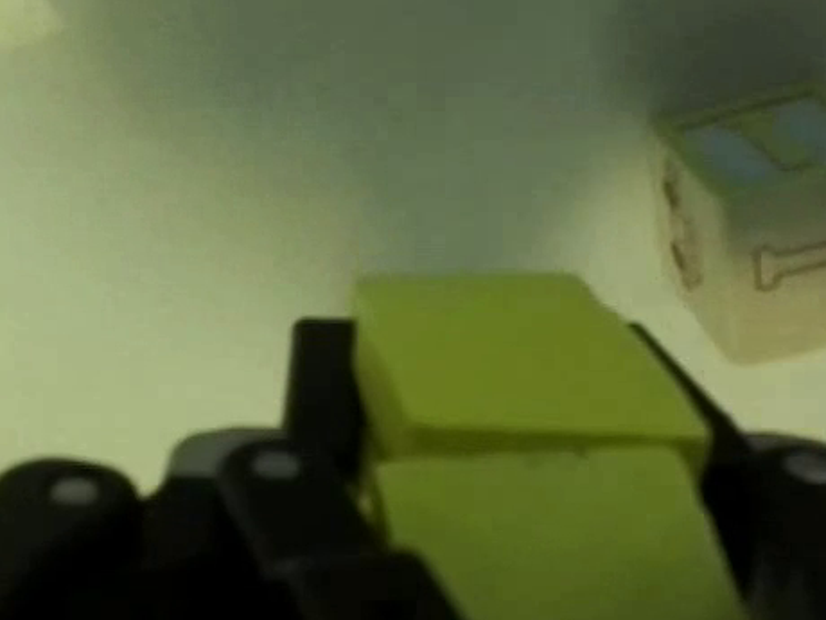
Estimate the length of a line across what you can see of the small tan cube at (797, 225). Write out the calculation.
Physical size ≈ 4.0 cm
Opposite edges: (768, 95), (825, 348)
Size in pixels = √((825 − 768)² + (348 − 95)²) = 259 px
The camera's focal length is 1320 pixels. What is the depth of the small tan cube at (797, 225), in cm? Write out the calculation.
Distance = focal length × physical size ÷ size in pixels = 1320 × 4.0 ÷ 259 = 20.4 cm
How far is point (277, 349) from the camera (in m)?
0.23
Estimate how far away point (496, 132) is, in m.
0.21
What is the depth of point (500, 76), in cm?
20.7
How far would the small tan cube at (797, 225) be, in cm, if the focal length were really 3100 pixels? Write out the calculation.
Distance = focal length × physical size ÷ size in pixels = 3100 × 4.0 ÷ 259 = 47.9 cm
